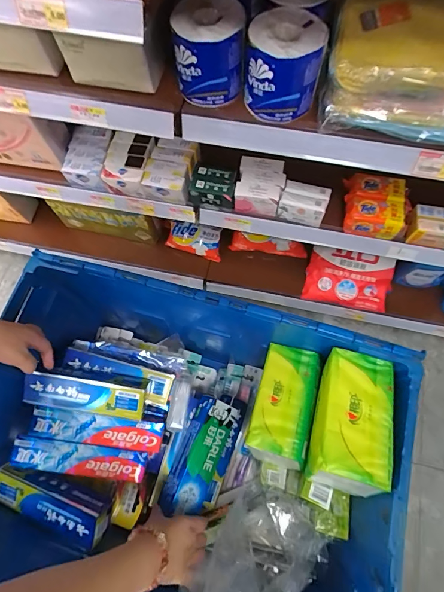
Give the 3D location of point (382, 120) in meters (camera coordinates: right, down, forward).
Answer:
(0.236, -0.259, 0.504)

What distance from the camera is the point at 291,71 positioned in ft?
1.562

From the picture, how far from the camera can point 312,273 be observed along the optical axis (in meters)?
1.082

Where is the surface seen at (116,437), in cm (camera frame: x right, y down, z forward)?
(-16.8, 22.5, 54.3)

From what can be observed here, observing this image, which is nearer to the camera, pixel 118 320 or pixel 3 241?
pixel 118 320

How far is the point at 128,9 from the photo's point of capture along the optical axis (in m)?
0.399

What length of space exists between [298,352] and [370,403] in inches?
5.25

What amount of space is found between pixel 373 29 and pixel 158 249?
865 mm

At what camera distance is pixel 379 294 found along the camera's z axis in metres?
1.032

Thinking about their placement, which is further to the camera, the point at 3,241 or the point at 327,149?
the point at 3,241

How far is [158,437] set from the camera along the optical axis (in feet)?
1.789

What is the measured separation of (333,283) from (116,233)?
0.733 metres

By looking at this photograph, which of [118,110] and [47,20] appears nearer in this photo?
[47,20]

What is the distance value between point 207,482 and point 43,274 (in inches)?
16.80

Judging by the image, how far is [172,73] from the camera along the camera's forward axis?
54.2cm

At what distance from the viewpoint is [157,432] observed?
546 millimetres

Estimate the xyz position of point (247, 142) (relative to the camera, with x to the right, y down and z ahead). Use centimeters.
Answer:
(4.2, -25.5, 56.6)

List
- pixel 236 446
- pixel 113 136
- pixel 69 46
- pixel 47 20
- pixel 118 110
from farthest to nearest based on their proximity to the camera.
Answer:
pixel 113 136 → pixel 236 446 → pixel 118 110 → pixel 69 46 → pixel 47 20

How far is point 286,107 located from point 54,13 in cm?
32.6

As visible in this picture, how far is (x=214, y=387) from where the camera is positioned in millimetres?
696

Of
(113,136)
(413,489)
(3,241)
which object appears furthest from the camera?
(3,241)

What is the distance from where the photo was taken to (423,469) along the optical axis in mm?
1047

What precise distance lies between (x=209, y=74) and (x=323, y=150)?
0.211 meters
